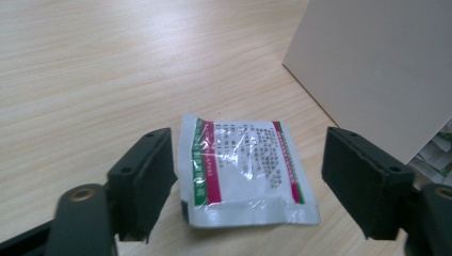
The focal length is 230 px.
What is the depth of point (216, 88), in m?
0.185
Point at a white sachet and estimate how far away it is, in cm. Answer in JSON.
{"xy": [244, 165], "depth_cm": 14.4}
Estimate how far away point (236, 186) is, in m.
0.135
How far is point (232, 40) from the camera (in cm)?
22.1
